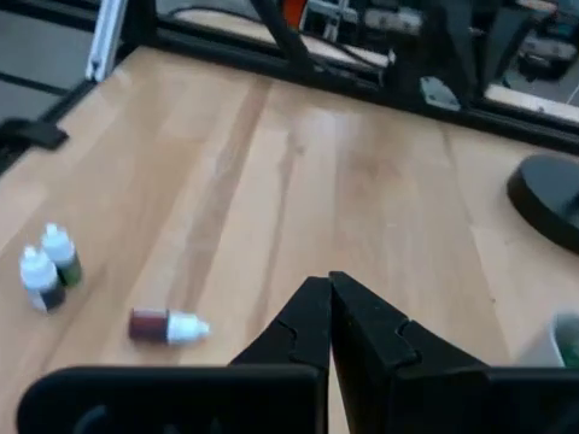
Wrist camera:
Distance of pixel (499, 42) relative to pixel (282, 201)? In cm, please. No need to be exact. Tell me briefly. roughly 21 cm
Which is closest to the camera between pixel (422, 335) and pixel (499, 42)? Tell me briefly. pixel (422, 335)
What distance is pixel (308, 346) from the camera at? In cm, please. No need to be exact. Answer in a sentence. The depth is 6 cm.
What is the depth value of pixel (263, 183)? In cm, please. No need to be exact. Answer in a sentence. Its depth is about 37 cm.
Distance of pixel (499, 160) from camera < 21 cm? No
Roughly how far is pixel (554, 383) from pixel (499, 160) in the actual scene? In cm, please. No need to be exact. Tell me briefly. Looks like 52 cm.
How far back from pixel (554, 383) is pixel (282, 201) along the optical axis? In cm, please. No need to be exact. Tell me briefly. 32 cm farther.
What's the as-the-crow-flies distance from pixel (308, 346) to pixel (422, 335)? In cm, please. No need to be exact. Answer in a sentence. I'd say 2 cm.
